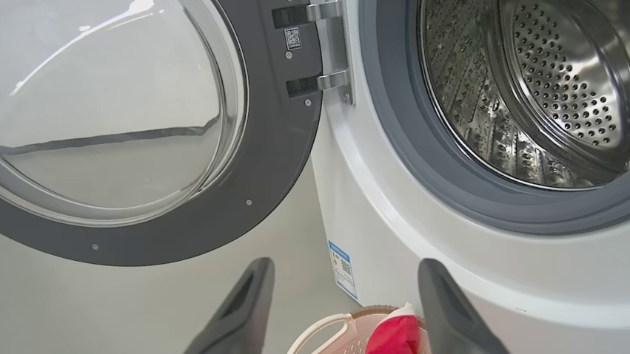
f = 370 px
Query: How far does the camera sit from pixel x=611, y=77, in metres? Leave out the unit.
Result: 0.472
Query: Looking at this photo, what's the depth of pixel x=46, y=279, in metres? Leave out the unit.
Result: 0.817
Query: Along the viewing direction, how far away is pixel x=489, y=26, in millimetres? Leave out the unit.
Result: 543
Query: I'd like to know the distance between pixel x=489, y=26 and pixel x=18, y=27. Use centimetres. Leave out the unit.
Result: 56.4
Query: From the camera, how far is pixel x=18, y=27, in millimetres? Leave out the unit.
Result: 320
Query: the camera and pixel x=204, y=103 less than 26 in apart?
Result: yep
